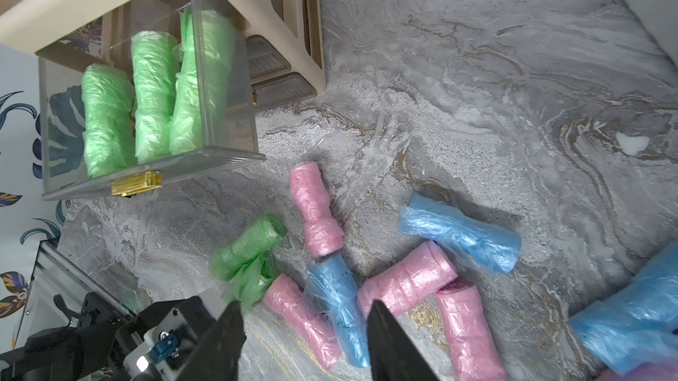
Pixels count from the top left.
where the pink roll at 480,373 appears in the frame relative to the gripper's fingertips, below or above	Below
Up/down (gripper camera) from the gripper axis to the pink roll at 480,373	Down
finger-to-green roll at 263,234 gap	26 centimetres
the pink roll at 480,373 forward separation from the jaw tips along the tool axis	8 centimetres
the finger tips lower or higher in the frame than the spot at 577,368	Higher
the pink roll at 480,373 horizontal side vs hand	Right
